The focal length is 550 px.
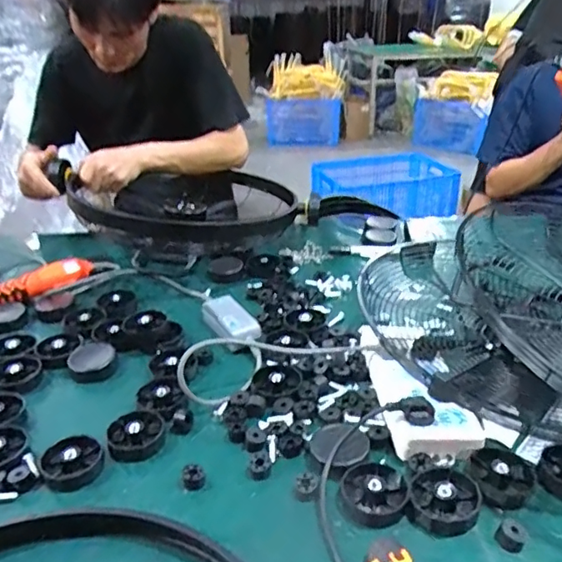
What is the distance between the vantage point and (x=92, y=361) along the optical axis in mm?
755

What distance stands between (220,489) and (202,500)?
0.022m

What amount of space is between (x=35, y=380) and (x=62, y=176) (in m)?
0.428

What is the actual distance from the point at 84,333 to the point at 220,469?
357 millimetres

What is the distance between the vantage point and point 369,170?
109.97 inches

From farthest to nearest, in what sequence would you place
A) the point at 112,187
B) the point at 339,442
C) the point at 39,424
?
the point at 112,187
the point at 39,424
the point at 339,442

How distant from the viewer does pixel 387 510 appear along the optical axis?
1.794 feet

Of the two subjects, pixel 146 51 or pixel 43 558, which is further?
pixel 146 51

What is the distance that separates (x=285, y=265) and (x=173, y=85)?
0.602 meters

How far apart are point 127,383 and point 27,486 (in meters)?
0.189

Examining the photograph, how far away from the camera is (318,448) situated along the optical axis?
615 millimetres

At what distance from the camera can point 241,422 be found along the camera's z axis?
0.661 metres

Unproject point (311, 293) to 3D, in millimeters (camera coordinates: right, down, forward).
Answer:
(52, 22, 930)

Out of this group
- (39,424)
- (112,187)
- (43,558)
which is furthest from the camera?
(112,187)

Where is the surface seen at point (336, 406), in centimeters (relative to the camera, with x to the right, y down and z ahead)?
(6.9, 15.6, 68.1)

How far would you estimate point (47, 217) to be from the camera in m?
1.984

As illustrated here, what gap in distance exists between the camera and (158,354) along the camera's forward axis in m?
0.792

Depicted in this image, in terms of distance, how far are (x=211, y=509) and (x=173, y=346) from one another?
0.294 meters

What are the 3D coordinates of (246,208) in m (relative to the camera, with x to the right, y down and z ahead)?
(-0.080, -0.168, 1.264)

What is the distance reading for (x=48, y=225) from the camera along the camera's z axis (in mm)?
2027

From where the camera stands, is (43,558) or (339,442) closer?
(43,558)

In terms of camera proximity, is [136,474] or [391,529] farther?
[136,474]

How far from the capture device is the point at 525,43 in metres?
1.778
